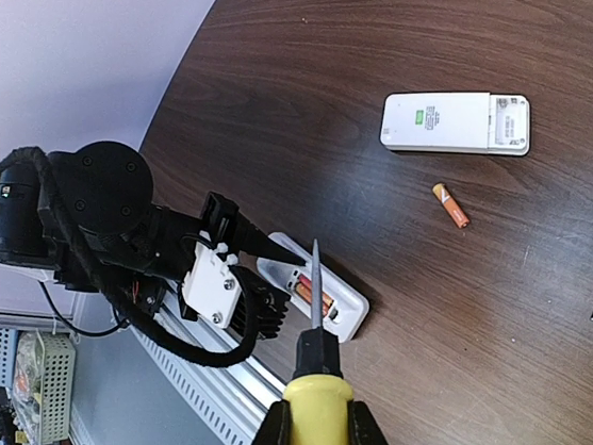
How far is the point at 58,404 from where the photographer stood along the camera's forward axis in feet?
2.07

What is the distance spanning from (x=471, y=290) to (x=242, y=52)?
0.46m

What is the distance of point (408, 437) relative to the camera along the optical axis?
0.27 meters

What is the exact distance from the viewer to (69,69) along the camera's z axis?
1.688 feet

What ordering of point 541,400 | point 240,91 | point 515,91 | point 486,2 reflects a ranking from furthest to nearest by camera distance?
point 240,91 → point 486,2 → point 515,91 → point 541,400

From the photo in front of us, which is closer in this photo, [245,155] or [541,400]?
[541,400]

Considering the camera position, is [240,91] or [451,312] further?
[240,91]

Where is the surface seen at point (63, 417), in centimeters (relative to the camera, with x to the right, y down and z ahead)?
(-55.7, 45.7, 64.6)

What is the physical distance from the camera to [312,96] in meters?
0.41

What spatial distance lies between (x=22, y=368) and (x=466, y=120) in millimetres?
892

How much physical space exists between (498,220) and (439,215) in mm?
54

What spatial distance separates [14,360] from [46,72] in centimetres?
61.4

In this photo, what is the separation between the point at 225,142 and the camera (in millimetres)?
486

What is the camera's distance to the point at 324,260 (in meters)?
0.36

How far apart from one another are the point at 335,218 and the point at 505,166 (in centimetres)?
17.1

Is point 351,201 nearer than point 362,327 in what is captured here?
No

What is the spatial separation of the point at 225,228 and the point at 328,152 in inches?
6.22

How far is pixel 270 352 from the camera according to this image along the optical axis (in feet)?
1.23

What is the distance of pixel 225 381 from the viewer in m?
0.40

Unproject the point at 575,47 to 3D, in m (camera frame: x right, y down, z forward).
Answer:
(0.261, -0.167, 0.241)

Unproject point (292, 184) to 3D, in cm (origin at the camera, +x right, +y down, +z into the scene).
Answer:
(-0.5, -4.2, 40.1)

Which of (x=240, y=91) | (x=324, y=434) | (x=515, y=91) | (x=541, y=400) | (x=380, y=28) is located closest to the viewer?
(x=324, y=434)

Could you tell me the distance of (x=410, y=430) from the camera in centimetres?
27.2
